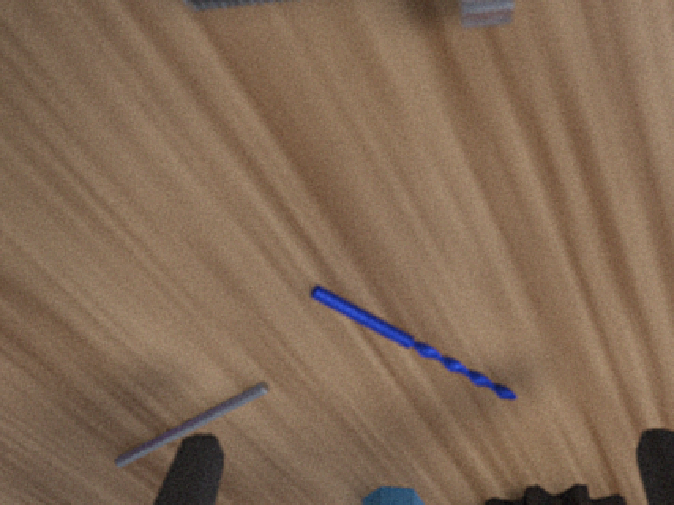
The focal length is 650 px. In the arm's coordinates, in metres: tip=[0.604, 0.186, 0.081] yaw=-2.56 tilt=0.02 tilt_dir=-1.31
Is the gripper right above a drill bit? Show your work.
Drill bit: at (403, 338)
Spot straight below the gripper: (425, 331)
Gap right in the image ≈ -0.005 m
Gap up in the image ≈ 0.001 m
Image right, in the arm's axes = (cos(yaw), sin(yaw)) = (cos(-2.56), sin(-2.56)) = (-0.836, -0.549)
Image up, in the arm's axes = (-sin(yaw), cos(yaw)) = (0.549, -0.836)
Move = gap right × image right + gap up × image up = -0.005 × (-0.836, -0.549) + 0.001 × (0.549, -0.836) = (0.005, 0.002) m
New position = tip + move = (0.604, 0.186) + (0.005, 0.002) = (0.609, 0.188) m
Distance to move = √(0.005² + 0.002²) = 0.005 m
Lined up (within 0.02 m)? 0.005 < 0.02, so yes
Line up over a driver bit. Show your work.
Driver bit: at (194, 423)
Spot straight below the gripper: (425, 331)
Gap right in the image ≈ -0.059 m
Gap up in the image ≈ -0.031 m
Image right, in the arm's axes = (cos(yaw), sin(yaw)) = (cos(-2.56), sin(-2.56)) = (-0.836, -0.549)
Image up, in the arm's axes = (-sin(yaw), cos(yaw)) = (0.549, -0.836)
Move = gap right × image right + gap up × image up = -0.059 × (-0.836, -0.549) + (-0.031) × (0.549, -0.836) = (0.032, 0.058) m
New position = tip + move = (0.604, 0.186) + (0.032, 0.058) = (0.636, 0.244) m
Distance to move = √(0.032² + 0.058²) = 0.066 m
Already lined up (within 0.02 m)? 0.066 ≥ 0.02, so no
